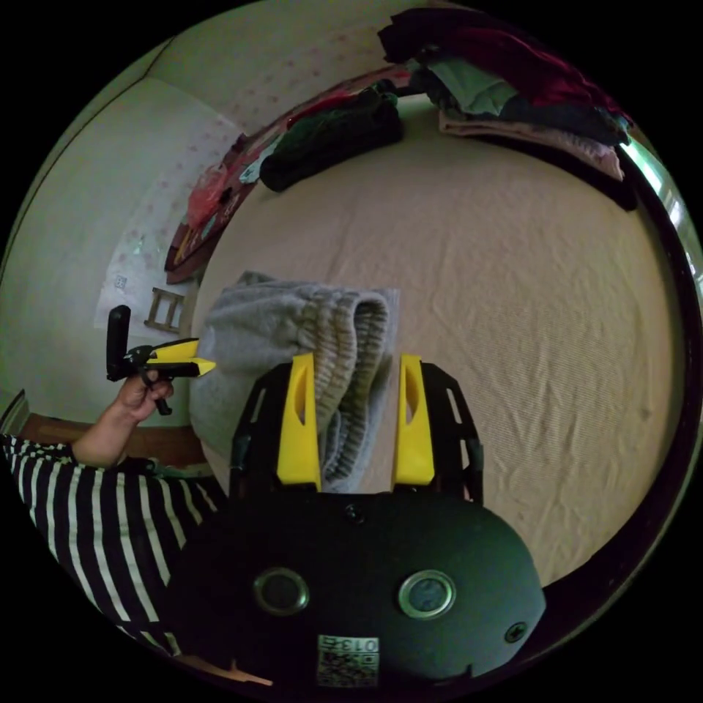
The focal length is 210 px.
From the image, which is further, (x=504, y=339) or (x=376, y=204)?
(x=376, y=204)

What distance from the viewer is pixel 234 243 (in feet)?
1.739

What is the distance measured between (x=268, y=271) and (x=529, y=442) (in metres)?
0.539

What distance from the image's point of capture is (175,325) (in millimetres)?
1667

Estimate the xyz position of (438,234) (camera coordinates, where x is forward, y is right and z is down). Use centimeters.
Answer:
(24.5, 11.7, -17.3)

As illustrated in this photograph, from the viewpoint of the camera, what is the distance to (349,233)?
1.055 feet

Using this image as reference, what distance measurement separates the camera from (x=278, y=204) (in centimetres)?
44.7

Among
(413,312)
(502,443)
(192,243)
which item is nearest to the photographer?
(502,443)

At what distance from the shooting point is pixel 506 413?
18.2cm

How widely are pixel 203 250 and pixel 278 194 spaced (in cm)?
114.7

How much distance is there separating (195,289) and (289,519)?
2.208 m

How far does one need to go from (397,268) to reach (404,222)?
0.085m

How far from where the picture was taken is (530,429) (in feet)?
0.540

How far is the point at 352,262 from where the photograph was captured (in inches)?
12.14

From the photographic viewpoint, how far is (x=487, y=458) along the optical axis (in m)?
0.185

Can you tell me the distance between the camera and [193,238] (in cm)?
121.8

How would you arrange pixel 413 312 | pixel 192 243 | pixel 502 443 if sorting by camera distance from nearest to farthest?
pixel 502 443 → pixel 413 312 → pixel 192 243

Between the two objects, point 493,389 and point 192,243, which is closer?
point 493,389

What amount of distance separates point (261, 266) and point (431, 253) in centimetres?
38.2

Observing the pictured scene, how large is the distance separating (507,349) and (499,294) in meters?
0.066

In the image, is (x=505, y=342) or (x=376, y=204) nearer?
(x=505, y=342)

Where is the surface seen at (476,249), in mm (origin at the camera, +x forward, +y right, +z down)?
(216, 157, -141)

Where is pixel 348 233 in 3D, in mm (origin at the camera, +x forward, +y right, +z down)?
(322, -10, -219)
